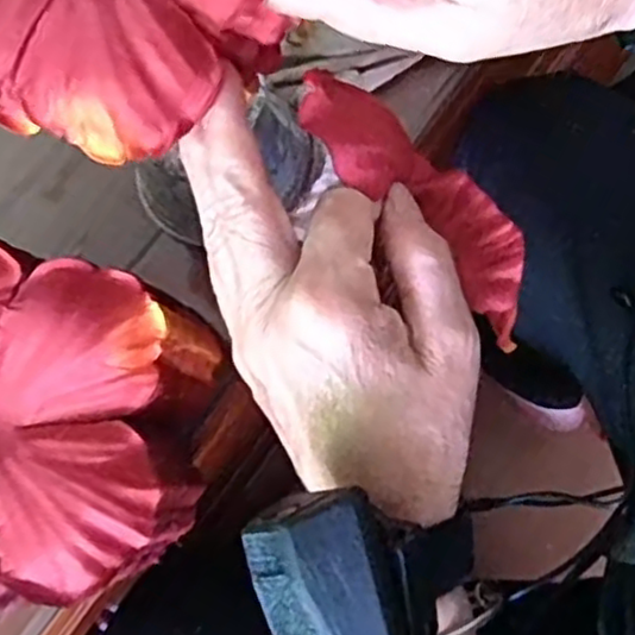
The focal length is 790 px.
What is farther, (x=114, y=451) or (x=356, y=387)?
(x=114, y=451)

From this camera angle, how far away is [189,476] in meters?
0.377

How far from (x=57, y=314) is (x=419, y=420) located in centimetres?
13.3

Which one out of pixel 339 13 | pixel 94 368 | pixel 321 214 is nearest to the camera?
pixel 339 13

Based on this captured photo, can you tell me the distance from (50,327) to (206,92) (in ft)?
0.327

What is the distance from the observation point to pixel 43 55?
0.254 metres

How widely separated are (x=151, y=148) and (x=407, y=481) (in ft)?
0.440

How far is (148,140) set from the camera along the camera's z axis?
26.1 cm

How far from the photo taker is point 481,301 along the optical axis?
0.960ft

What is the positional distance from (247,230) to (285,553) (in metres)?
0.097

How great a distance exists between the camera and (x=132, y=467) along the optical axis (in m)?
0.292

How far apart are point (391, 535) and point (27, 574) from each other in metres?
0.129

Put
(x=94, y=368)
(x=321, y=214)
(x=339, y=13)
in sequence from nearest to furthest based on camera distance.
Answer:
1. (x=339, y=13)
2. (x=321, y=214)
3. (x=94, y=368)

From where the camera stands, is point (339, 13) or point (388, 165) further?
point (388, 165)

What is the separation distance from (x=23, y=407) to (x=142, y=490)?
53mm

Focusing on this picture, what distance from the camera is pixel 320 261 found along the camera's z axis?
246 mm

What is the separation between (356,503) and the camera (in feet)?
0.740

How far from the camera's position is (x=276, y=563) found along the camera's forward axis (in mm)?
218

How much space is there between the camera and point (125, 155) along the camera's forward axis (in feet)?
0.859

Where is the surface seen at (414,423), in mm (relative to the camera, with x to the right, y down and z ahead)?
(31, 32, 247)

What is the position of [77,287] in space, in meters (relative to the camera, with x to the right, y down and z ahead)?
(-0.083, -0.012, 0.298)

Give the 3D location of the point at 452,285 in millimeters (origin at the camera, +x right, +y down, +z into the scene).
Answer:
(45, -11, 260)
